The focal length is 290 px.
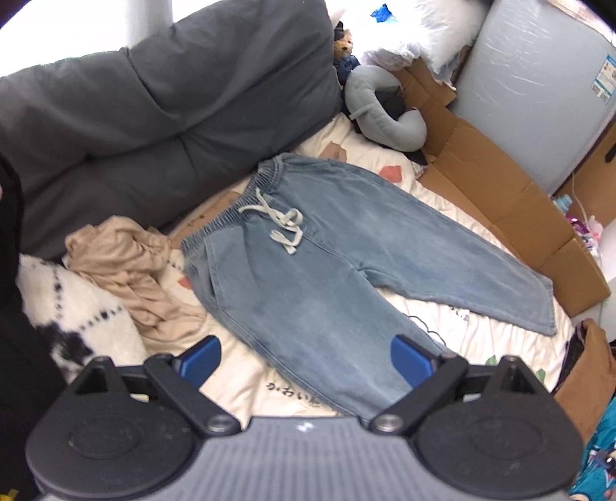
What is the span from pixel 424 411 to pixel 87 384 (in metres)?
0.107

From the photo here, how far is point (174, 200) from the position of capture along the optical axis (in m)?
0.537

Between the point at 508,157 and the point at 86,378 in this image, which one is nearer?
the point at 86,378

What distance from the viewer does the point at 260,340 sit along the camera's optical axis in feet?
1.504

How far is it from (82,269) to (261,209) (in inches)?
14.81

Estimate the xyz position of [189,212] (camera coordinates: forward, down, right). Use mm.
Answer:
(612, -126, -270)

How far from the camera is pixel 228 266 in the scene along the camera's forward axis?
50.0 centimetres

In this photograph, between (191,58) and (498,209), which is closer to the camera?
(191,58)

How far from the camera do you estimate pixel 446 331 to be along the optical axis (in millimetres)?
549

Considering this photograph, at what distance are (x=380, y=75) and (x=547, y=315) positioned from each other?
84.2cm

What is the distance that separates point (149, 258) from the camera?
0.466m

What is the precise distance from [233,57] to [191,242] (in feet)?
1.244

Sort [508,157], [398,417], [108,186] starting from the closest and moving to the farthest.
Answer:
[398,417], [108,186], [508,157]

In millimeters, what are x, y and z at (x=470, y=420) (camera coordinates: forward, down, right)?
(53, 37, 40)

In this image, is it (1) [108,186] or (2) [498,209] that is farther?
(2) [498,209]

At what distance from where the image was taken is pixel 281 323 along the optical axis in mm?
504

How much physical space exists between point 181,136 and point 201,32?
0.215 m

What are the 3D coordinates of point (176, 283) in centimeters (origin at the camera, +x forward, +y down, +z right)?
(51.7, 3.2, -25.4)

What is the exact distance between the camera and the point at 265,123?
0.585 m

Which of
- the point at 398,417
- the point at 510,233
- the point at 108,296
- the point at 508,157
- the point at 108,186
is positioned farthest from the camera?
the point at 510,233

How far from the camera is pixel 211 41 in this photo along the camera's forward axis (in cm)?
37.8

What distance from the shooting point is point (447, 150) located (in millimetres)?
807

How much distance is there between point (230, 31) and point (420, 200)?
601mm
